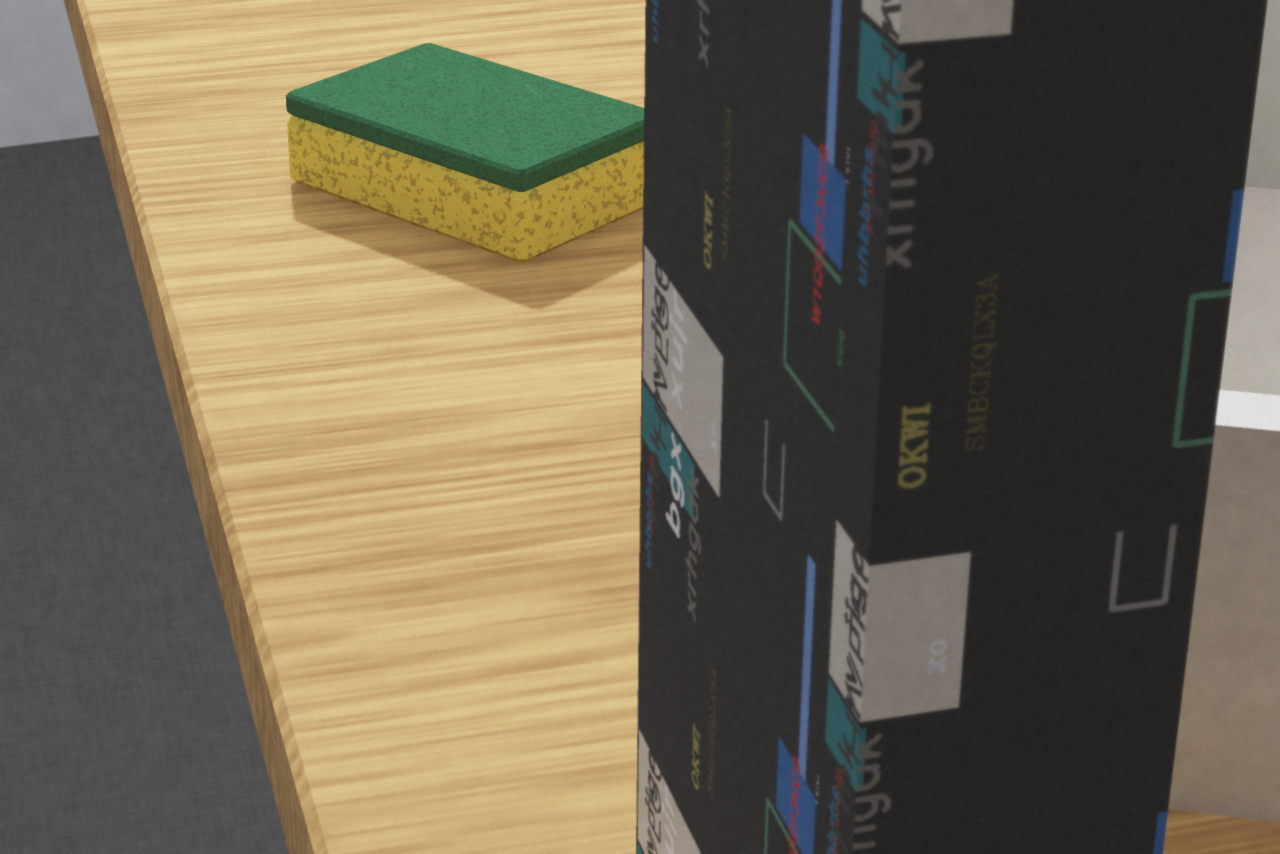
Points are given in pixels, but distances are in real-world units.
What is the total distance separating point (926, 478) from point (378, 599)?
244 mm

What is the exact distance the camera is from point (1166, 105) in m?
0.280

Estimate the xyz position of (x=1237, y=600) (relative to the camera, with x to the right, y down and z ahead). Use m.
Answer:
(0.099, 0.029, 0.440)

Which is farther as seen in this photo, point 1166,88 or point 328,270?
point 328,270

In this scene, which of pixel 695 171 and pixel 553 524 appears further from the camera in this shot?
pixel 553 524

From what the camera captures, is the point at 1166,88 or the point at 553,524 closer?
the point at 1166,88

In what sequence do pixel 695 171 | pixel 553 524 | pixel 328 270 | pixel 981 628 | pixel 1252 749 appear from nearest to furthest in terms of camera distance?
pixel 981 628
pixel 695 171
pixel 1252 749
pixel 553 524
pixel 328 270

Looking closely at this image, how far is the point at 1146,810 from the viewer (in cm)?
32.4

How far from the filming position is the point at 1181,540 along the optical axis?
0.306m

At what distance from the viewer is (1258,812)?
18.02 inches

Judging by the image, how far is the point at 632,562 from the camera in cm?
53.4

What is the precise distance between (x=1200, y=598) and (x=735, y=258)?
0.144m

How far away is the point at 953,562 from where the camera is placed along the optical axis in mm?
299

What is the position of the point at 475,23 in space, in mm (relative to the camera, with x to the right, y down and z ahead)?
(-51, -126, 829)

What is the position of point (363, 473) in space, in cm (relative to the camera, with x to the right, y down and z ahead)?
(-5.9, 1.0, 56.7)

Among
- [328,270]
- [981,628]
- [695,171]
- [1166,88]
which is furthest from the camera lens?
[328,270]

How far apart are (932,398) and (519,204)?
376mm

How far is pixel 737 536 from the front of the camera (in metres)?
0.346

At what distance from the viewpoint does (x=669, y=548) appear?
38.1 cm

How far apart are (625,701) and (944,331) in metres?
0.216

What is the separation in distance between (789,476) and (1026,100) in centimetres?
6.5

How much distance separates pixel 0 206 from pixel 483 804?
2533 millimetres

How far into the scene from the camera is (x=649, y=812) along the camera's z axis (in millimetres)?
412
